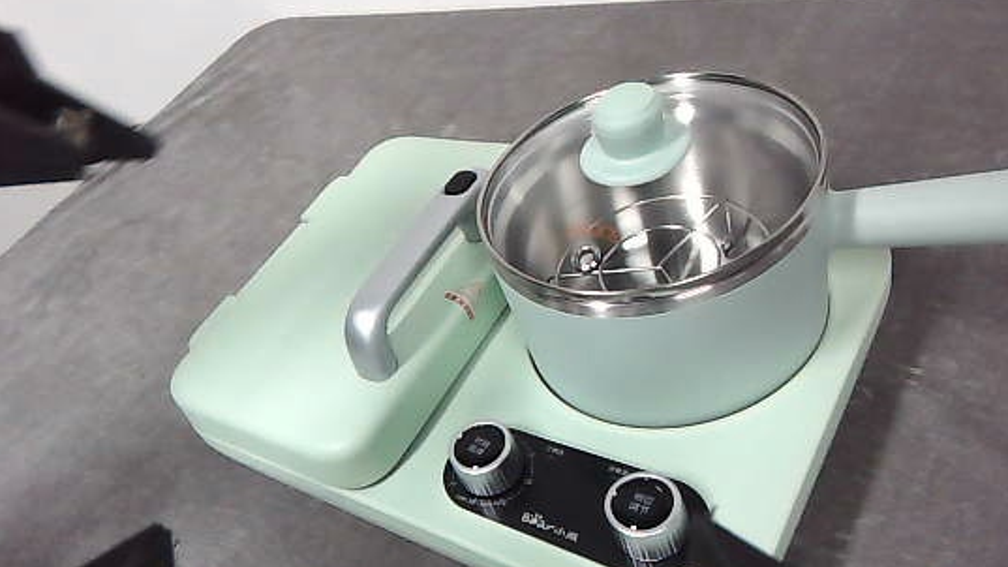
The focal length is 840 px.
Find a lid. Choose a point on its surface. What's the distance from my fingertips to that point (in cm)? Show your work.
Where the fingertips would meet: at (436, 550), depth ≈ 12.3 cm
Lid: at (654, 194), depth ≈ 38.6 cm
Ahead = object depth - fingertip depth = 38.6 - 12.3 = 26.3 cm
Right of the fingertips ≈ 10.1 cm
Down from the fingertips ≈ -9.9 cm
Distance = √(ahead² + right² + down²) = √(26.3² + 10.1² + (-9.9)²) = 29.9 cm
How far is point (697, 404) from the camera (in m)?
0.389
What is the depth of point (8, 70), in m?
0.307
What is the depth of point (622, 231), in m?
0.397
